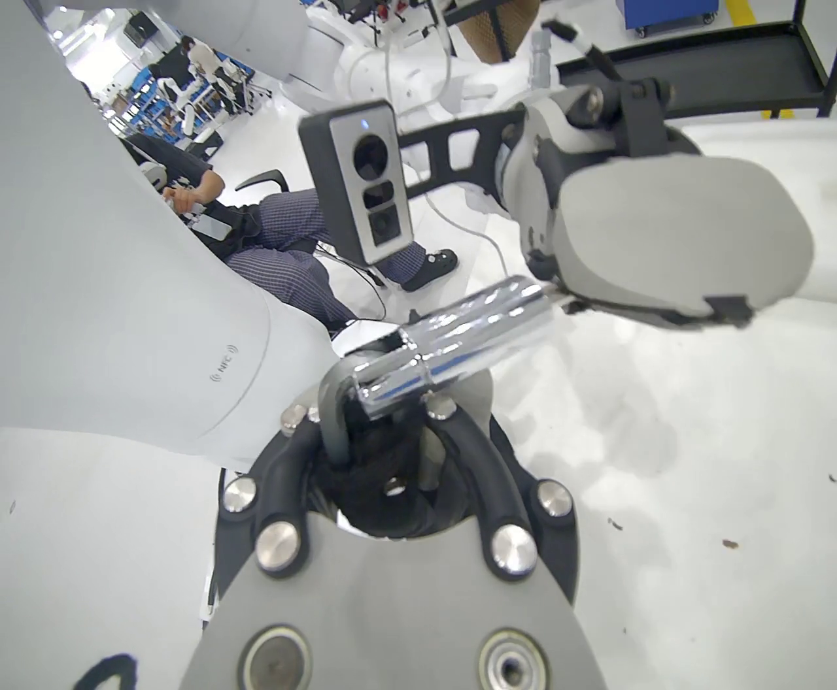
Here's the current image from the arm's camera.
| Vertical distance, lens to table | 351 millimetres |
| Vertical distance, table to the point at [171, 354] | 249 millimetres |
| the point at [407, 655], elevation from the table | 296 millimetres |
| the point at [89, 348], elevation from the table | 301 millimetres |
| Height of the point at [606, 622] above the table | 0 millimetres |
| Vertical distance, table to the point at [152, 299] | 286 millimetres |
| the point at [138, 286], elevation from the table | 299 millimetres |
